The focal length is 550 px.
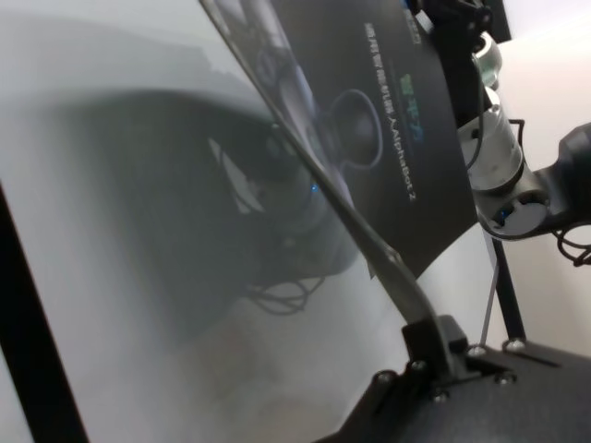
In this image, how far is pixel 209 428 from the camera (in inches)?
9.19

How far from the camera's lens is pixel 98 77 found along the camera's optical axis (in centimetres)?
21.0

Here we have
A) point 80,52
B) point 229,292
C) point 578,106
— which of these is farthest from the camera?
point 578,106

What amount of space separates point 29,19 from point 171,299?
4.40 inches

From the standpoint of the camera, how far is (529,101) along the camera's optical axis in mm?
1481

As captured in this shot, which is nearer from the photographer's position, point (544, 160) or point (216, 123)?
point (216, 123)

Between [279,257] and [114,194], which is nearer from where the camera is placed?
[114,194]

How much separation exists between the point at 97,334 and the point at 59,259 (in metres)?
0.028

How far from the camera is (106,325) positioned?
0.190m

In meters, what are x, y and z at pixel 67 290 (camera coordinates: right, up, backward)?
(-0.075, -0.018, -0.178)

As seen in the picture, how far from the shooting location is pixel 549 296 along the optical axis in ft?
4.569

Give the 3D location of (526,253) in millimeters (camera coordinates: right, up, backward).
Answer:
(567, -53, -1411)

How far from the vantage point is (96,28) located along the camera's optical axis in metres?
0.213

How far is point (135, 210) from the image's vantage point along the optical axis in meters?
0.214

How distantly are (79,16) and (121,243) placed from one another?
0.085m

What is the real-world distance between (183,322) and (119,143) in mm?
76

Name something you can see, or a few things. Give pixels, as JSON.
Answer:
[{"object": "sheet", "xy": [388, 102]}]

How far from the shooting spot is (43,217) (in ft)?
0.574
